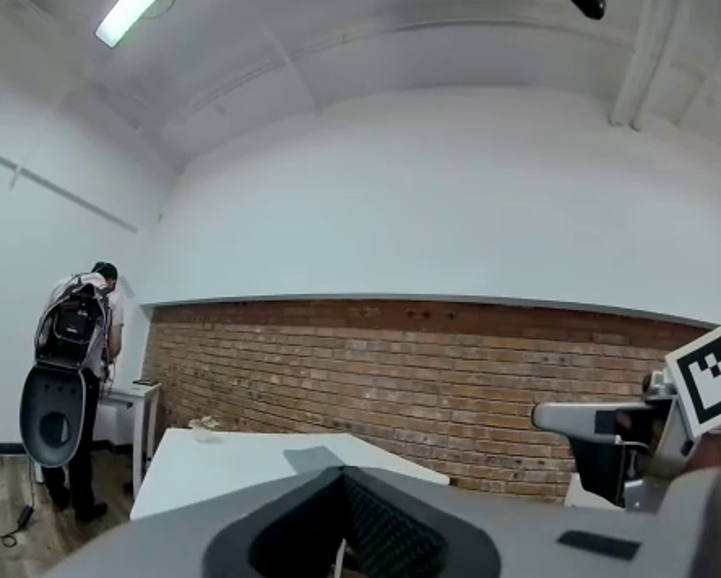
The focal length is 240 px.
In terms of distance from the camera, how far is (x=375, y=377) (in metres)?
1.13

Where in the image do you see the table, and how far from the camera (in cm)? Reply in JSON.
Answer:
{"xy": [220, 466], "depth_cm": 46.2}

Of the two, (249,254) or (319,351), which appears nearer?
(319,351)

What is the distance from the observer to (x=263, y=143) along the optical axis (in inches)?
77.09

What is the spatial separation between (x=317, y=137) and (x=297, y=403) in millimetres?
1840

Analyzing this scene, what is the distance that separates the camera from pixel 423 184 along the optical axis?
129.5 centimetres

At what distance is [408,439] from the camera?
97.0 cm

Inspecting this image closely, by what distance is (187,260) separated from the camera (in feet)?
5.68

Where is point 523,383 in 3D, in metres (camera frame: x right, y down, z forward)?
(0.729, 0.385, 0.931)

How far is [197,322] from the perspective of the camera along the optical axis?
1.65 m

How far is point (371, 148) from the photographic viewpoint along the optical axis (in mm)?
1513

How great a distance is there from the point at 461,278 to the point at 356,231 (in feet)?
1.90

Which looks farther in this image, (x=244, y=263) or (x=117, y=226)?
(x=117, y=226)

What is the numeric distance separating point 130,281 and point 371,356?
236.6 cm

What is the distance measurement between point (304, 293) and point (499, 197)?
109.1 centimetres

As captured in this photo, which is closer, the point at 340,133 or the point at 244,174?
the point at 340,133

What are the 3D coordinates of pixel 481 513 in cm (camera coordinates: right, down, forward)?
(4.1, 6.8, 5.4)

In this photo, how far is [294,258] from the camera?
1.36 meters
